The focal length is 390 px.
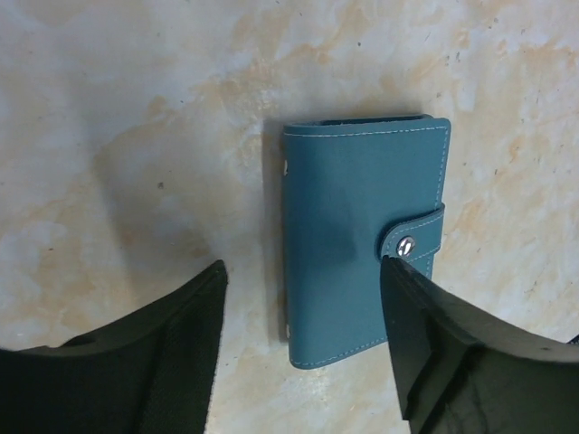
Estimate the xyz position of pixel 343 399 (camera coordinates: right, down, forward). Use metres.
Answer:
(0.030, 0.102, 0.217)

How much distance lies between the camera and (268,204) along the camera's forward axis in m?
0.156

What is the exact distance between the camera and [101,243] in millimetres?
132

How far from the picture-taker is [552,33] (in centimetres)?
20.0

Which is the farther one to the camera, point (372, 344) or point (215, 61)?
point (372, 344)

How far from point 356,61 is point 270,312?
0.364 ft

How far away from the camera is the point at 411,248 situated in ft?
0.556

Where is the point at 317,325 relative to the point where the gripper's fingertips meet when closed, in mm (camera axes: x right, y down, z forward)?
(4, 27, 17)

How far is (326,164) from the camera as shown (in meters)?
0.140

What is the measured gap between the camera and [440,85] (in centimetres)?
17.6

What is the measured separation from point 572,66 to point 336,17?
0.164 metres

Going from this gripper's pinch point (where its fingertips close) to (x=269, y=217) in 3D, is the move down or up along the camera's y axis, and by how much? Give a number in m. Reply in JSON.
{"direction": "up", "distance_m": 0.019}

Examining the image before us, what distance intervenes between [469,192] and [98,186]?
180 millimetres

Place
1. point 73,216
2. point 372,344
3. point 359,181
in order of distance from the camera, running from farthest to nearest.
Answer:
point 372,344
point 359,181
point 73,216

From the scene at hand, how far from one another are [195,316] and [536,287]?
27.4cm

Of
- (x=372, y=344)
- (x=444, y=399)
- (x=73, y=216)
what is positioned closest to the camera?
(x=444, y=399)

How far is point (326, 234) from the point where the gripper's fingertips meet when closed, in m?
0.014

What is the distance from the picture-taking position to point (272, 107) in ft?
0.470

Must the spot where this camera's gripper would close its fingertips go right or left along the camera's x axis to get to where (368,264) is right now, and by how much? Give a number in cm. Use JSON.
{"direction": "right", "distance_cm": 2.6}

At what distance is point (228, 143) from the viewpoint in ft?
0.461

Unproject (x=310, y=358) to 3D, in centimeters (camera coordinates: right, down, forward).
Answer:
(0.9, 6.2, 17.0)

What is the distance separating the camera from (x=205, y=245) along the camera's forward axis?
0.149 m

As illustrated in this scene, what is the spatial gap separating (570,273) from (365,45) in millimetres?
268

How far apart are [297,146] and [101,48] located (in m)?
0.066

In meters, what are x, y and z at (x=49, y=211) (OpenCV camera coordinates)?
(-0.073, -0.002, 0.122)

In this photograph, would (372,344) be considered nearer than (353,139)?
No
